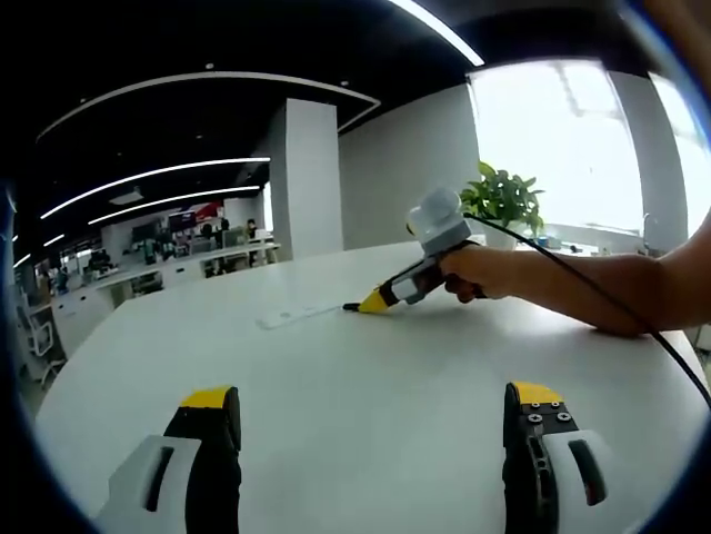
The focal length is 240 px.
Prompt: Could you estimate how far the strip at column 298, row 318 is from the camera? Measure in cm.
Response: 33.9

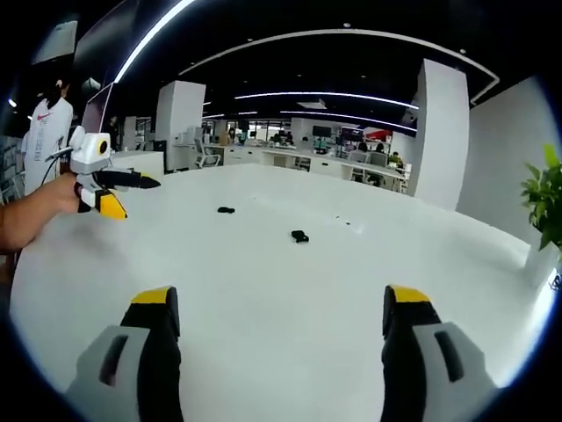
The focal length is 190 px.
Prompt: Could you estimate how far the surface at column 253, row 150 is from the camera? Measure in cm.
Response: 256.7

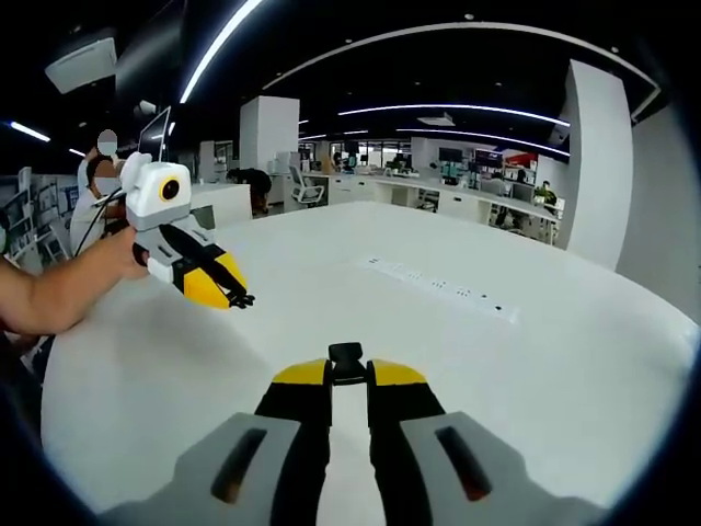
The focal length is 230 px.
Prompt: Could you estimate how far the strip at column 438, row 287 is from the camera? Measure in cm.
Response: 33.2

